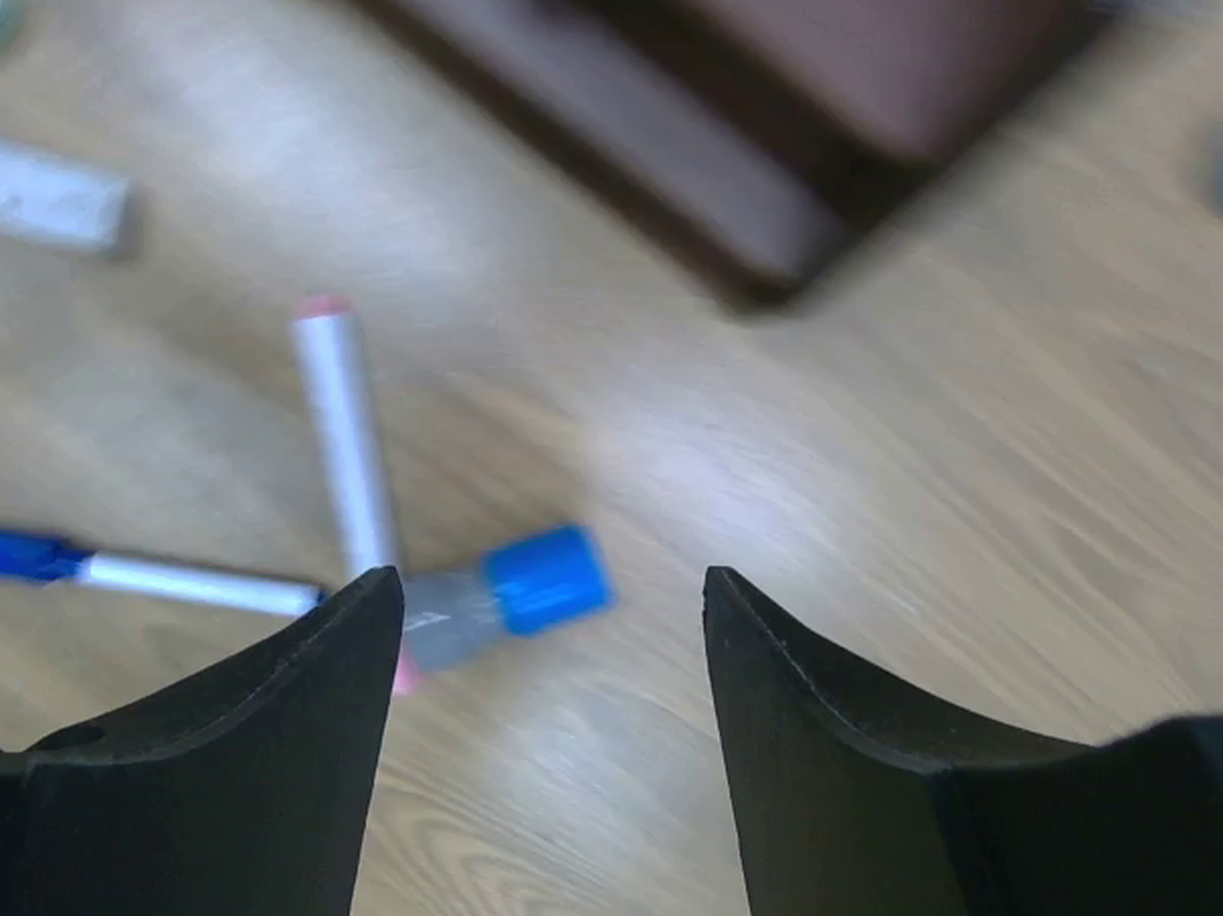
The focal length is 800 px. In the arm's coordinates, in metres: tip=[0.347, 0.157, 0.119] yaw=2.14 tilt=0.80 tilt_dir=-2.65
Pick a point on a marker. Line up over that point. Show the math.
Marker: at (21, 557)
Where the gripper would land: (535, 519)
Gap right in the picture ≈ -0.151 m
Gap up in the picture ≈ -0.006 m
Picture right, in the arm's axes = (cos(yaw), sin(yaw)) = (cos(2.14), sin(2.14)) = (-0.539, 0.842)
Picture up, in the arm's axes = (-sin(yaw), cos(yaw)) = (-0.842, -0.539)
Move = gap right × picture right + gap up × picture up = -0.151 × (-0.539, 0.842) + (-0.006) × (-0.842, -0.539) = (0.086, -0.124) m
New position = tip + move = (0.347, 0.157) + (0.086, -0.124) = (0.433, 0.033) m
Distance to move = √(0.086² + (-0.124)²) = 0.151 m
Lined up already (within 0.02 m)? 0.151 ≥ 0.02, so no
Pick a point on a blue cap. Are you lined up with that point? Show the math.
Blue cap: at (546, 579)
Where the gripper would land: (535, 519)
Gap right in the picture ≈ 0.002 m
Gap up in the picture ≈ -0.014 m
Picture right, in the arm's axes = (cos(yaw), sin(yaw)) = (cos(2.14), sin(2.14)) = (-0.539, 0.842)
Picture up, in the arm's axes = (-sin(yaw), cos(yaw)) = (-0.842, -0.539)
Move = gap right × picture right + gap up × picture up = 0.002 × (-0.539, 0.842) + (-0.014) × (-0.842, -0.539) = (0.011, 0.009) m
New position = tip + move = (0.347, 0.157) + (0.011, 0.009) = (0.358, 0.166) m
Distance to move = √(0.011² + 0.009²) = 0.014 m
Lined up (within 0.02 m)? 0.014 < 0.02, so yes
